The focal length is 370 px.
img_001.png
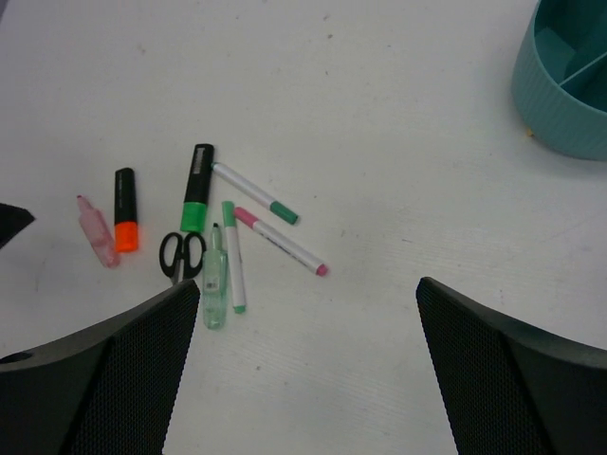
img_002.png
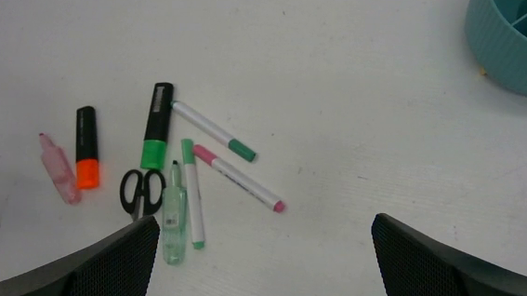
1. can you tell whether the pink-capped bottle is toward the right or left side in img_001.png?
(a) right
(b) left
(b)
